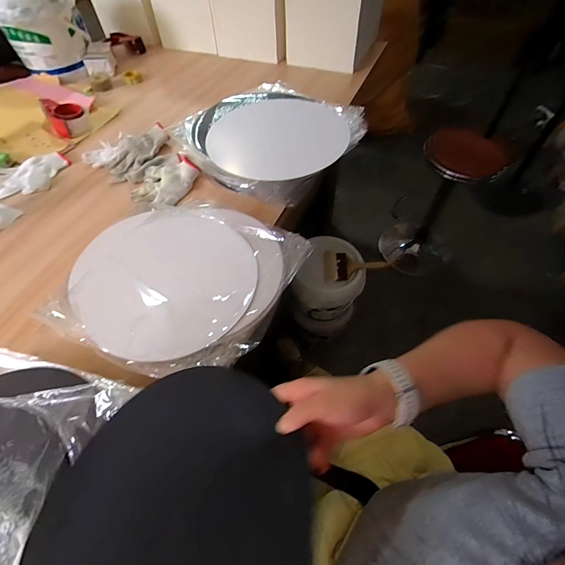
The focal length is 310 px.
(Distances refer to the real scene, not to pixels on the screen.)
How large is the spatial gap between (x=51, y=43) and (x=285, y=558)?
1.575 m

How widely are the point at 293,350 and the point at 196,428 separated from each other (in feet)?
2.531

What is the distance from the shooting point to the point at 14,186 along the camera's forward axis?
76.3 cm

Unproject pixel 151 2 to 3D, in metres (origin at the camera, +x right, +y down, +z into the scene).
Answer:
(-0.509, -1.092, 1.196)

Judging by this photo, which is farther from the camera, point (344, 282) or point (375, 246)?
point (375, 246)

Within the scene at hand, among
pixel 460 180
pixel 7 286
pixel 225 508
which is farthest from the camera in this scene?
pixel 460 180

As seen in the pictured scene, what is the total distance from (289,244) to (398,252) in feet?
3.862

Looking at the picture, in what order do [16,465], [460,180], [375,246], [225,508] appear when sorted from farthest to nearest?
1. [375,246]
2. [460,180]
3. [225,508]
4. [16,465]

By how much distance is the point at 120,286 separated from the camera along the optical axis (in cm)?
53.8

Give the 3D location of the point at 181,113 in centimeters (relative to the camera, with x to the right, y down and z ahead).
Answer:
(-34.0, -56.8, 103.4)

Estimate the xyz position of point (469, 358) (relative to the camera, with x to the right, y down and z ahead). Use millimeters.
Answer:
(214, 88, 351)

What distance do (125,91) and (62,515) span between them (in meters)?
1.204

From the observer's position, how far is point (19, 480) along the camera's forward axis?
13.81 inches

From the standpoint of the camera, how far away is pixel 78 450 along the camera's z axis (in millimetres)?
379

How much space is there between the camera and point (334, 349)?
1.541 metres

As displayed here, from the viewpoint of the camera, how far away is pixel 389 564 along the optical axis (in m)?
0.256

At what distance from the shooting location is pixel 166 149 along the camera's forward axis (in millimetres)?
868

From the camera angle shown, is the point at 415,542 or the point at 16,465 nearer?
the point at 415,542

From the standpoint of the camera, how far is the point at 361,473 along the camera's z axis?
0.463 metres

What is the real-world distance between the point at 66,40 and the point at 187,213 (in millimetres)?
969

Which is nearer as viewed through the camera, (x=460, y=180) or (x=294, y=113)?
(x=294, y=113)

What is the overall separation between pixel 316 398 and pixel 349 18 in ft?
4.060

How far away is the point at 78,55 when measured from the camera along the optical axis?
1.103 m
